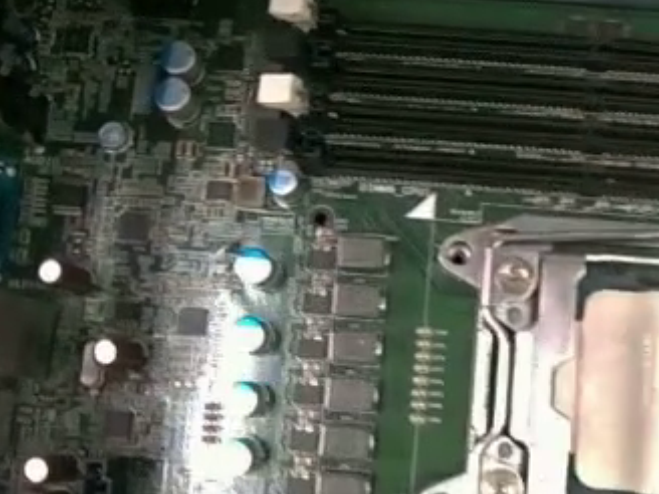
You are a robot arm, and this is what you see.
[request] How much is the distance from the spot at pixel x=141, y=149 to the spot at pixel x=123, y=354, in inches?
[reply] 2.0
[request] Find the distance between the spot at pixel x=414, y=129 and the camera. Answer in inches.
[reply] 7.4
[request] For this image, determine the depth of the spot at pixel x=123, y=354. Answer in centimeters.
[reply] 18.0
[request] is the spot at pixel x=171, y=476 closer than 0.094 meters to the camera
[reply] no
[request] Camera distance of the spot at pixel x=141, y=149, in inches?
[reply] 7.8
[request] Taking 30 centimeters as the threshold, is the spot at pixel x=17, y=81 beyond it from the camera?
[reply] no
